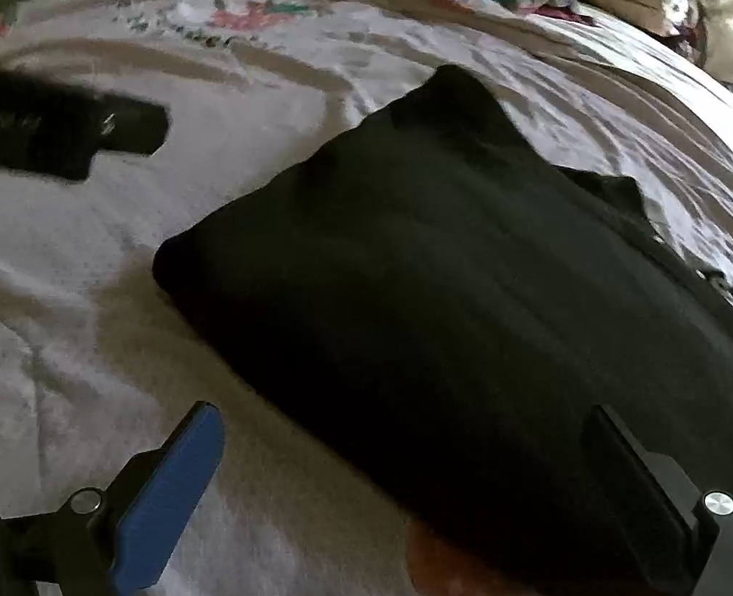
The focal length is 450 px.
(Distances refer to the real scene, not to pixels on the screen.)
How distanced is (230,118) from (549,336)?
21.8 cm

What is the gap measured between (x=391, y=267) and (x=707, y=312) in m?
0.21

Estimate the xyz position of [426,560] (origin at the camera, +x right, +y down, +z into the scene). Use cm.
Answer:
(1.7, 7.9, 11.6)

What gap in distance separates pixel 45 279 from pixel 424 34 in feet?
1.39

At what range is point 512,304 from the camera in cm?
16.3

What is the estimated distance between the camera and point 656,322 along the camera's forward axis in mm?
182

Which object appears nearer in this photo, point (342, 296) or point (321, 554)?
point (321, 554)

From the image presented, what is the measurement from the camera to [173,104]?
24.7 cm

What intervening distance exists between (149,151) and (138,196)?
6.9 cm

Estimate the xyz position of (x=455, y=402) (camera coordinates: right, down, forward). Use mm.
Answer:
(27, 33, 133)

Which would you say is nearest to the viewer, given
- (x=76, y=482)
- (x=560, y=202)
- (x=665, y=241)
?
(x=76, y=482)

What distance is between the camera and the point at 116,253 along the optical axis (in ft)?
0.55

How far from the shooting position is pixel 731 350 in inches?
7.42

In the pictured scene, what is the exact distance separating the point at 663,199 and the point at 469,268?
0.26 metres

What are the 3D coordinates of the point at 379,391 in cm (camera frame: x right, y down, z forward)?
(0.4, 2.9, 13.7)

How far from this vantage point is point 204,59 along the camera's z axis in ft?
0.94

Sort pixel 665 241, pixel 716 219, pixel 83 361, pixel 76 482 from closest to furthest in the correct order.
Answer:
1. pixel 76 482
2. pixel 83 361
3. pixel 665 241
4. pixel 716 219

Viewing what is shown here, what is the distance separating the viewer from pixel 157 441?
125mm

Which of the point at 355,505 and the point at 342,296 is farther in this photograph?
the point at 342,296

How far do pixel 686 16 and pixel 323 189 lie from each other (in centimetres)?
191.7

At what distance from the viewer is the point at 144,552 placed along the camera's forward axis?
0.222 ft

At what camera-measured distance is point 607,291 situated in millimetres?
188

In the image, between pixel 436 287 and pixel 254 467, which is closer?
pixel 254 467
